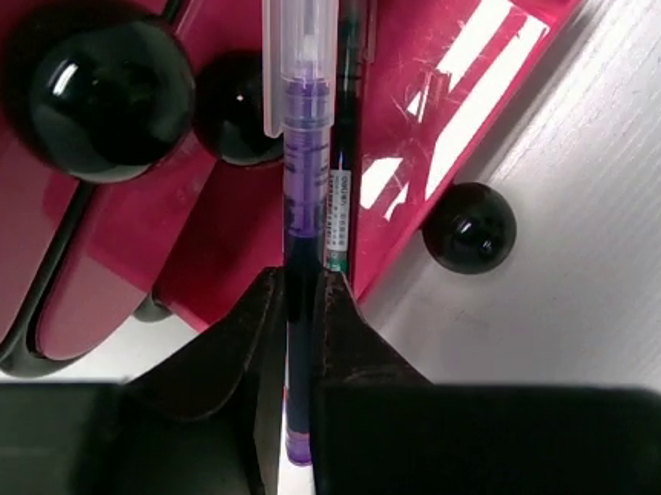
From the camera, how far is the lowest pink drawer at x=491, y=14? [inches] 8.2in
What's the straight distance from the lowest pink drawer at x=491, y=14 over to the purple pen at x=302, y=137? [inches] 4.6in
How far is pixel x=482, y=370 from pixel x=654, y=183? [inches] 3.7in
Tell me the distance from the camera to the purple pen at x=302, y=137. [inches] 5.1in
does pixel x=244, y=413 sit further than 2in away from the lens yes
